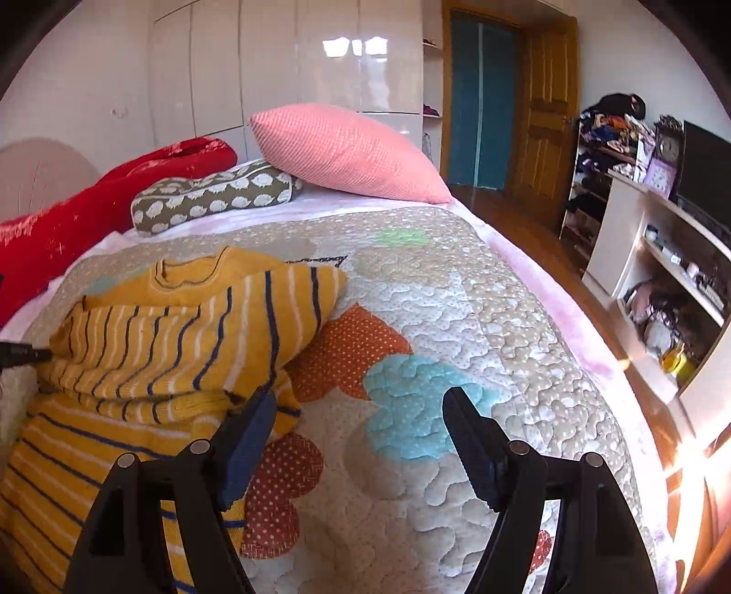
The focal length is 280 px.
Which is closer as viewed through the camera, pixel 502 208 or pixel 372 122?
pixel 372 122

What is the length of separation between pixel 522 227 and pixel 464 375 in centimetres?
220.3

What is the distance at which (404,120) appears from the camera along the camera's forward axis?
5.346ft

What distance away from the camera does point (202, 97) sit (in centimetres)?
138.2

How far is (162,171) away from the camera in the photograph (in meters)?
0.676

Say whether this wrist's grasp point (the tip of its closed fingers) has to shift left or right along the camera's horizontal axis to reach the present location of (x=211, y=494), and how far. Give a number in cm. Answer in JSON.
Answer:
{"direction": "left", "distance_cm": 4.0}

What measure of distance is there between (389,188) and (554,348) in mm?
426

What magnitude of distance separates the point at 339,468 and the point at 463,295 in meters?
0.202

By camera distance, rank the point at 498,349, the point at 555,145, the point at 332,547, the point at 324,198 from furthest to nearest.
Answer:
the point at 555,145
the point at 324,198
the point at 498,349
the point at 332,547

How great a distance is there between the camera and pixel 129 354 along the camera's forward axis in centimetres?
20.0

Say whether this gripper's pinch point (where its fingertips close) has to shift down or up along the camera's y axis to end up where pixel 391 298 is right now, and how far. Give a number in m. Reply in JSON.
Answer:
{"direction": "up", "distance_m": 0.053}

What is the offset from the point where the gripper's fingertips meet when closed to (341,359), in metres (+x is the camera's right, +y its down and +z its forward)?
(-0.016, -0.001, 0.093)

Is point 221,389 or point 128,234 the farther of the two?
point 128,234

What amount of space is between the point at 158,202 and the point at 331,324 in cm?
54.0

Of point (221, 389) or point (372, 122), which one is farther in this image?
point (372, 122)

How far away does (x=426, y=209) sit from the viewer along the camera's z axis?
47.8cm

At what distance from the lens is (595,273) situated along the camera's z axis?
1.100 meters

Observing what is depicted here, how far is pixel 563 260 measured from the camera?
59.01 inches

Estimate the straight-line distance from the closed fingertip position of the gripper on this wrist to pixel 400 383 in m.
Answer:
0.076

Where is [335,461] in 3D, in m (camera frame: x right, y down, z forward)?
(-0.015, 0.091, 0.156)

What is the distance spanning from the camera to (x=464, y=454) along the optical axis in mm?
81

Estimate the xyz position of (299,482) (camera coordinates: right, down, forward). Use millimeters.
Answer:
(-37, 101, 146)

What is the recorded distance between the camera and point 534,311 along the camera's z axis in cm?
25.6

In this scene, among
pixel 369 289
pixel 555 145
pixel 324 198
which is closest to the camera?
pixel 369 289

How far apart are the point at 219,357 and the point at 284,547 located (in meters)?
0.138

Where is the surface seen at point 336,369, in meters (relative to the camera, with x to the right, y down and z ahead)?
(-0.018, 0.042, 0.214)

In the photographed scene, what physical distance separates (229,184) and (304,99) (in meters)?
1.563
